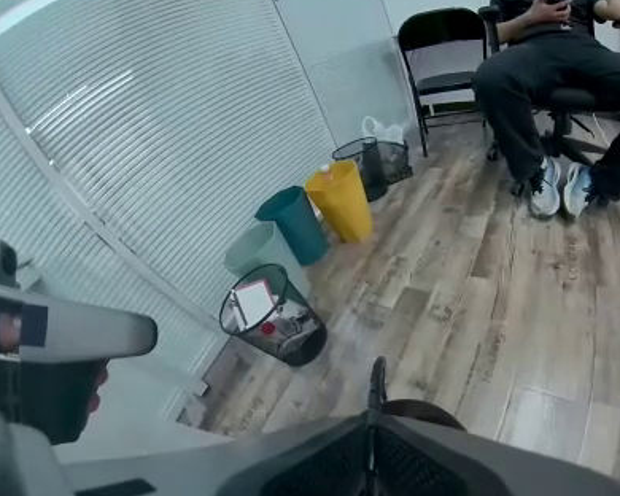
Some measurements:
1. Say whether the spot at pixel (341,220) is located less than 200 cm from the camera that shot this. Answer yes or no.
yes
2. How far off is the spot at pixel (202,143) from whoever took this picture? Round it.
About 87 cm.
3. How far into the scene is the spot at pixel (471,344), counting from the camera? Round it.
Roughly 47 cm.
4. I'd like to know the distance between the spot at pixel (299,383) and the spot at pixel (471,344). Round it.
About 51 cm apart.
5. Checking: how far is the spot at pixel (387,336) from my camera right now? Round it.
It's about 61 cm away.
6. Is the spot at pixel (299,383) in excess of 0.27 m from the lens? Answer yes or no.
yes
